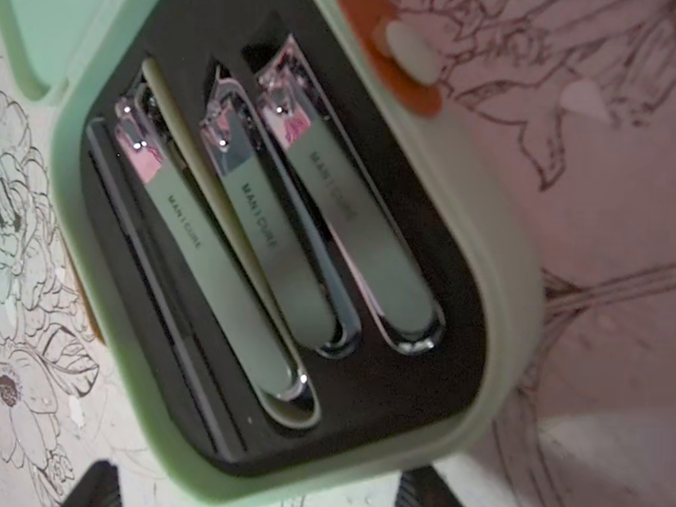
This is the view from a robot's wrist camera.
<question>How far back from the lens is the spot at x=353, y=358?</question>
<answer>10.6 cm.</answer>
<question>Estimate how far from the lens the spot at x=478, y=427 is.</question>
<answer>The camera is 9.2 cm from the spot at x=478, y=427.</answer>
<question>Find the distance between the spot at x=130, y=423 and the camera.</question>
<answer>Estimated at 18.3 cm.</answer>
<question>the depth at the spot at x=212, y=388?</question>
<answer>13.1 cm or so.</answer>
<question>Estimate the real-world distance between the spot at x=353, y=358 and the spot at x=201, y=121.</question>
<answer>Looks like 5.6 cm.</answer>
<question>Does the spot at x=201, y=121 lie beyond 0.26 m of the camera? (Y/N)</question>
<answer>N.</answer>
